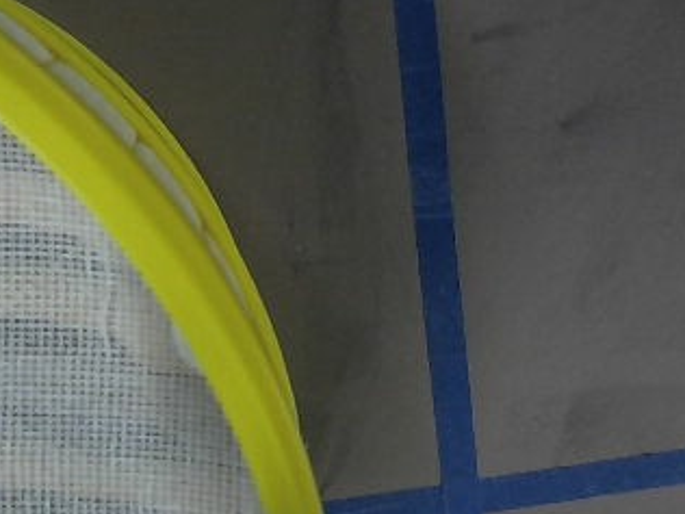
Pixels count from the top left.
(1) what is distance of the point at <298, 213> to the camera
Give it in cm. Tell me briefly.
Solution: Looking through the camera, the point at <298, 213> is about 25.0cm away.
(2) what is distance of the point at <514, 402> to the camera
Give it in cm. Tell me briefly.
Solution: Looking through the camera, the point at <514, 402> is about 26.8cm away.
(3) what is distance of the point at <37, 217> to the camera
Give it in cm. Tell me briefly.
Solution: Looking through the camera, the point at <37, 217> is about 15.2cm away.
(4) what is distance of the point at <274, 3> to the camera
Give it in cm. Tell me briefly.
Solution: Looking through the camera, the point at <274, 3> is about 23.9cm away.
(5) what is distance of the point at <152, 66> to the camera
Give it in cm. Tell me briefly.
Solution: Looking through the camera, the point at <152, 66> is about 23.7cm away.
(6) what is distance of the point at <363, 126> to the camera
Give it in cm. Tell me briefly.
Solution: Looking through the camera, the point at <363, 126> is about 24.8cm away.
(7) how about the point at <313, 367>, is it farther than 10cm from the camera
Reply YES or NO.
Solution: YES
